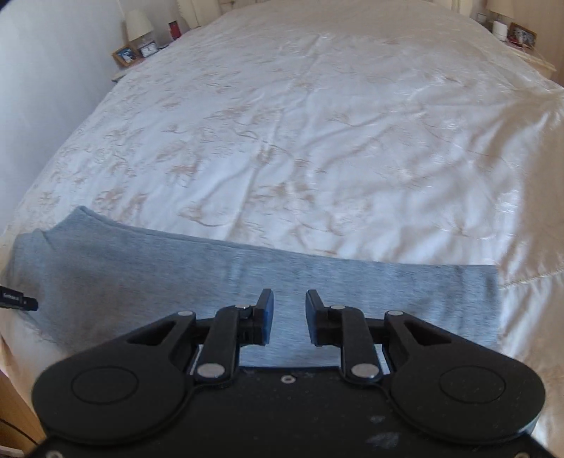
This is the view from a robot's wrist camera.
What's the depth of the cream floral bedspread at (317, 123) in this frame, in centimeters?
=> About 40.9 cm
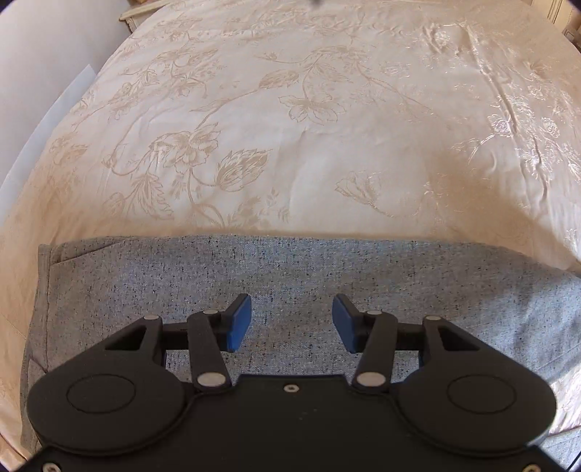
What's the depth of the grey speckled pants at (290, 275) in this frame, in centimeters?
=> About 24.8 cm
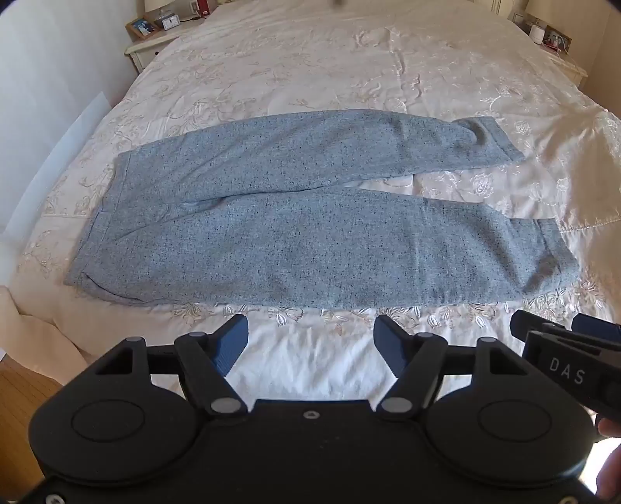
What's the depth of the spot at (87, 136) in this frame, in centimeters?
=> About 114.3 cm
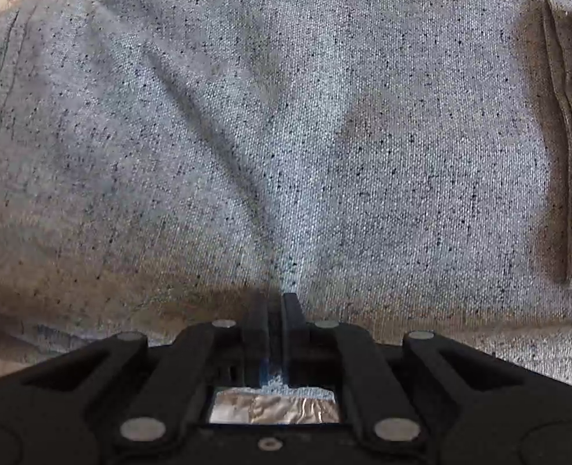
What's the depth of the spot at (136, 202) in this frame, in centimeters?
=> About 15.8 cm
